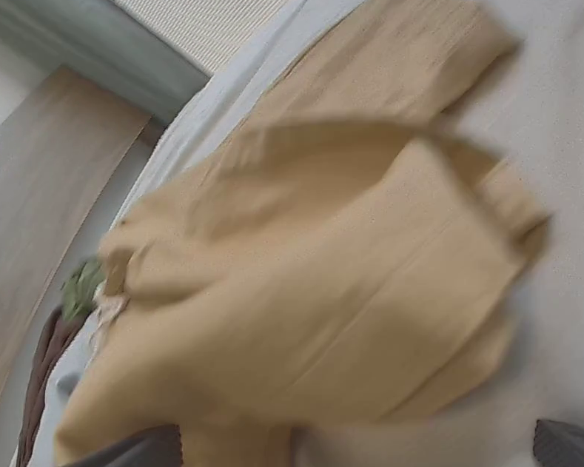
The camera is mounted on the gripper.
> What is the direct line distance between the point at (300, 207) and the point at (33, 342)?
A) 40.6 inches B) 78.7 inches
A) 40.6 inches
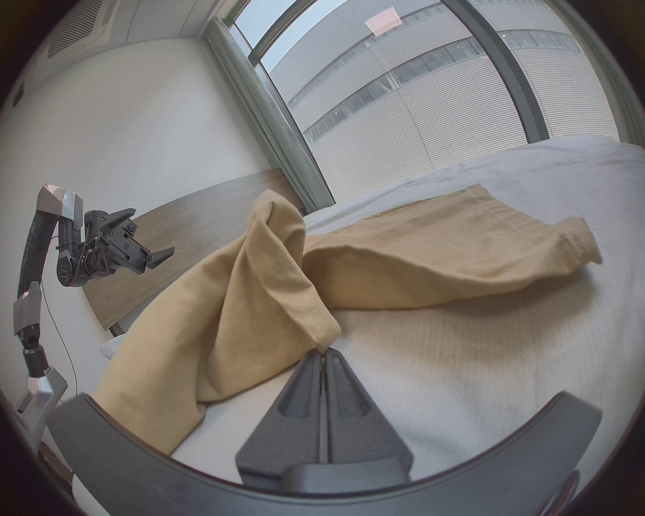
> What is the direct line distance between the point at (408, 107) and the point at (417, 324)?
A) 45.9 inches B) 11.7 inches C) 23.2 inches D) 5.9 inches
A) 45.9 inches
